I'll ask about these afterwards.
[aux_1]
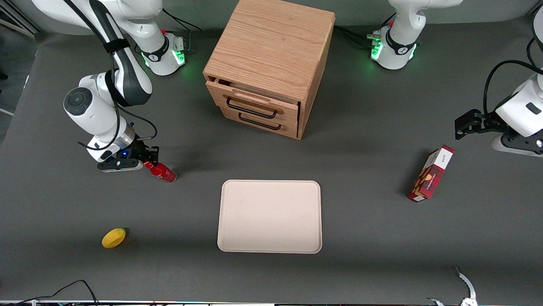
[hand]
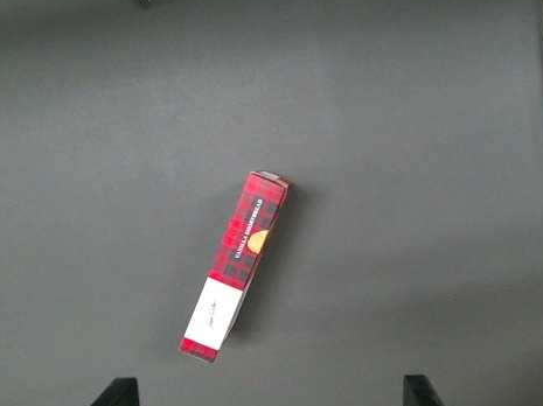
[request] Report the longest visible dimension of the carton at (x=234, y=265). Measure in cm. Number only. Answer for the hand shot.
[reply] 21.8
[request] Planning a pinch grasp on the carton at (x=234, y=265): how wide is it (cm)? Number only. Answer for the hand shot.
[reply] 4.3
